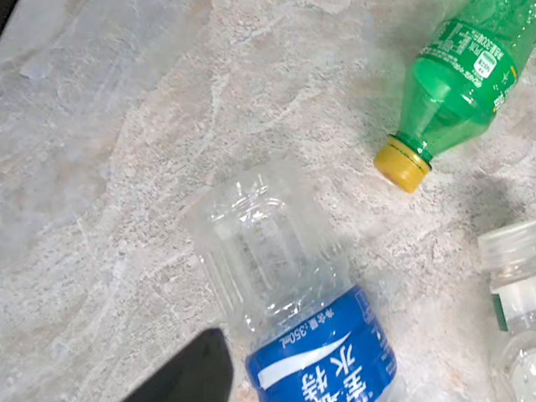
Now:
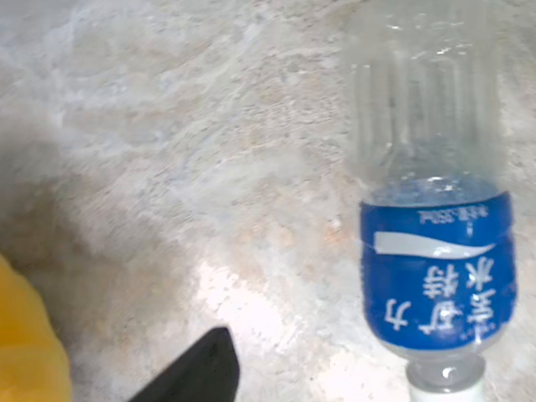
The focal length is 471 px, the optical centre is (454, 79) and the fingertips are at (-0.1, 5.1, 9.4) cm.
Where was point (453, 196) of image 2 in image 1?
[303, 314]
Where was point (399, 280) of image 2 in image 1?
[285, 399]
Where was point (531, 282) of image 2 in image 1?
[423, 342]
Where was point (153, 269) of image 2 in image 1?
out of view
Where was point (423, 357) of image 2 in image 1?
out of view
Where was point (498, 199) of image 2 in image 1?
[344, 297]
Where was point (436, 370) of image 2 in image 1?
out of view
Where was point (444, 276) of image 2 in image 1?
[315, 377]
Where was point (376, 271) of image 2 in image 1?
out of view
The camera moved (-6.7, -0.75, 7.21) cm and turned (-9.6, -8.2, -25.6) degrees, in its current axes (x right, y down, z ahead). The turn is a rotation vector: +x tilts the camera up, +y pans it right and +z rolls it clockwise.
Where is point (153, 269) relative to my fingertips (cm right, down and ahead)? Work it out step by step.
Match in image 1: out of view, so can't triangulate
Estimated depth: about 21.0 cm
Right of the camera: about -13.4 cm
Down from the camera: about 7.9 cm
Offset = (right, down, depth) - fingertips = (-13.4, 7.9, 21.0) - (-0.1, 5.1, 9.4) = (-13.3, 2.8, 11.6) cm
Would the fingertips close on that exact spot? no
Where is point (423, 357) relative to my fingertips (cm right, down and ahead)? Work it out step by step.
Match in image 1: out of view, so can't triangulate
Estimated depth: about 17.0 cm
Right of the camera: about -1.1 cm
Down from the camera: about 9.4 cm
Offset = (right, down, depth) - fingertips = (-1.1, 9.4, 17.0) - (-0.1, 5.1, 9.4) = (-1.0, 4.3, 7.6) cm
Would the fingertips close on that exact spot? no
